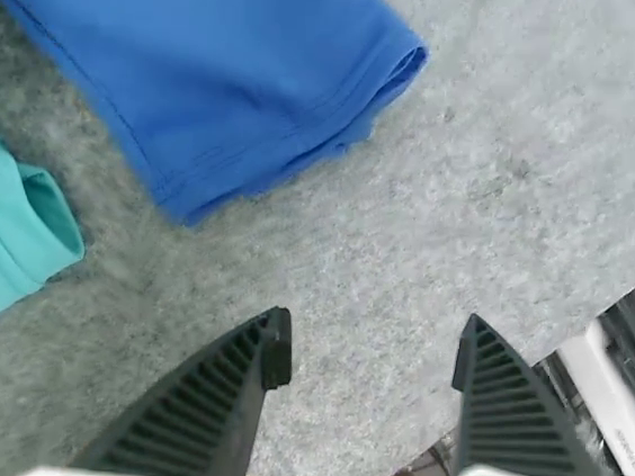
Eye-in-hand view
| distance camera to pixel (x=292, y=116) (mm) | 227 |
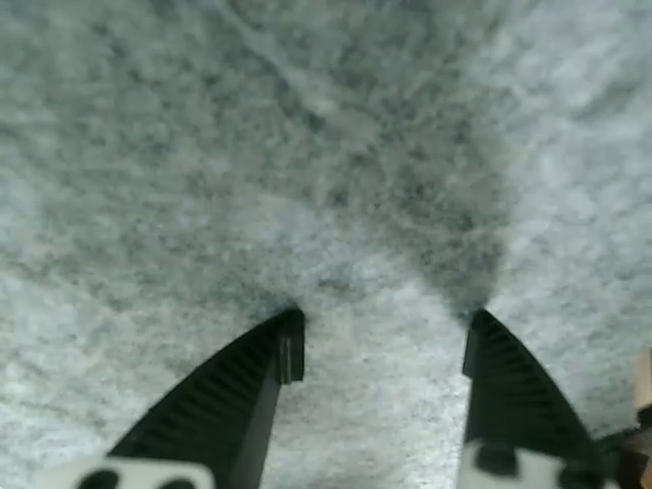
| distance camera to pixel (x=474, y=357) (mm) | 108 |
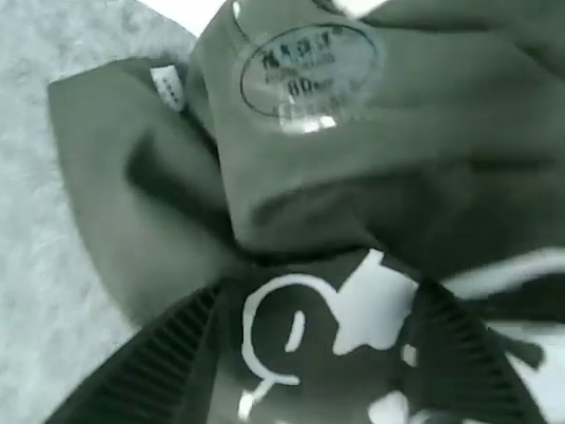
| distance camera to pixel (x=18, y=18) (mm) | 154 |
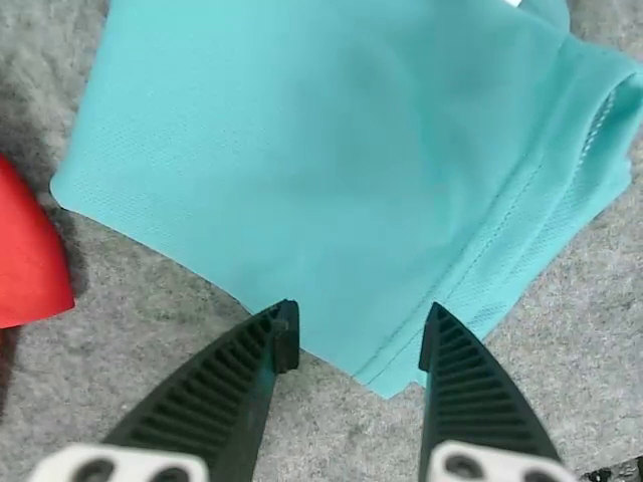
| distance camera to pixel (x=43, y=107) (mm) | 192 |
